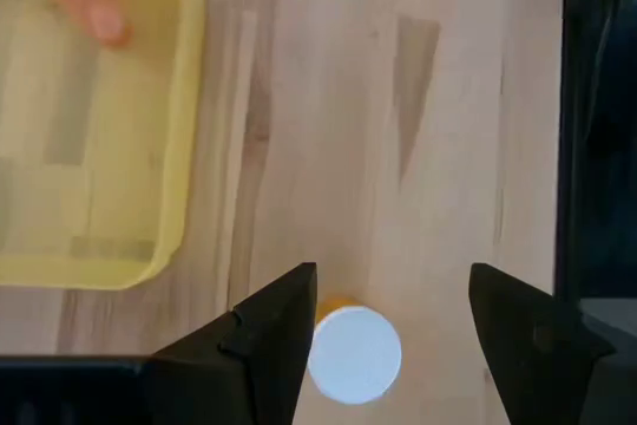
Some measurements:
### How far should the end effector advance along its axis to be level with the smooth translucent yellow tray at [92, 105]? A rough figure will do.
Approx. 13 cm.

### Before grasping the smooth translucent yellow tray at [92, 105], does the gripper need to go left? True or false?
true

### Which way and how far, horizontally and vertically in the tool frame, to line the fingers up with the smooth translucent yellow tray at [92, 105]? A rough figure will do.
Left: 17 cm and up: 4 cm.

